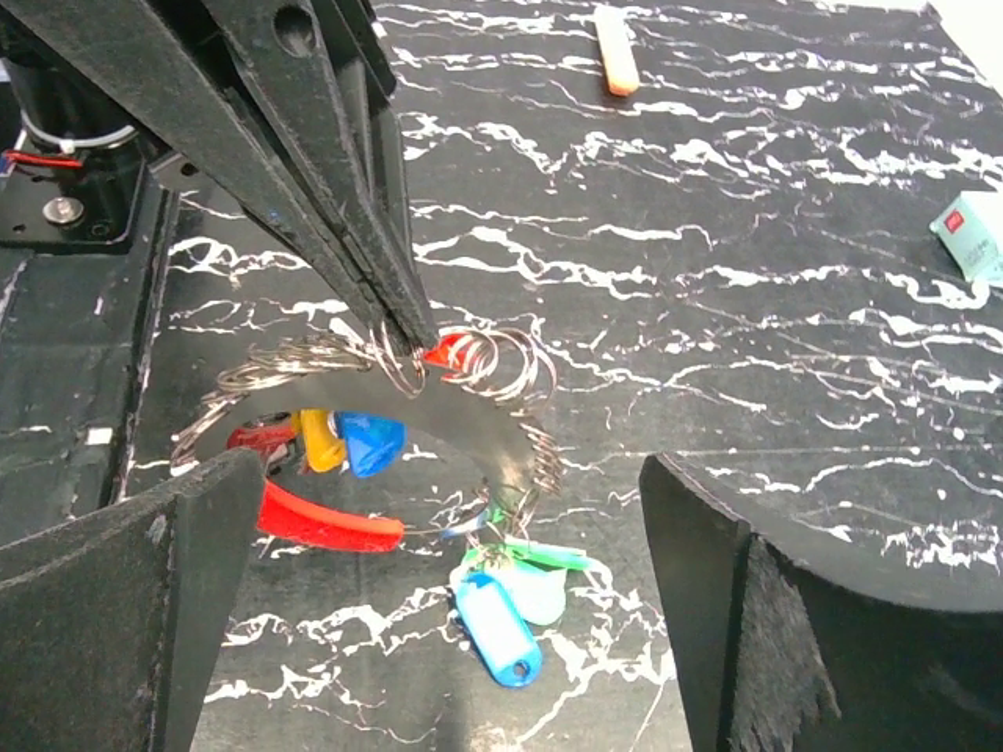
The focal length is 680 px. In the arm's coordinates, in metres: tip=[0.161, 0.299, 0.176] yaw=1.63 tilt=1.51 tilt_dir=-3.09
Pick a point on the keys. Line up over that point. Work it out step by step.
Keys: at (336, 448)
Going straight down, the gripper lands at: (405, 659)
Offset right in the picture ≈ -0.028 m
Offset up in the picture ≈ 0.028 m
Picture right, in the arm's axes = (cos(yaw), sin(yaw)) = (cos(1.63), sin(1.63)) = (-0.059, 0.998)
Picture up, in the arm's axes = (-sin(yaw), cos(yaw)) = (-0.998, -0.059)
Move = offset right · picture right + offset up · picture up = -0.028 · (-0.059, 0.998) + 0.028 · (-0.998, -0.059) = (-0.026, -0.030) m
New position = tip + move = (0.161, 0.299) + (-0.026, -0.030) = (0.135, 0.269) m
Distance to move = √((-0.026)² + (-0.030)²) = 0.040 m
Lined up before moving (within 0.02 m)? 0.040 ≥ 0.02, so no
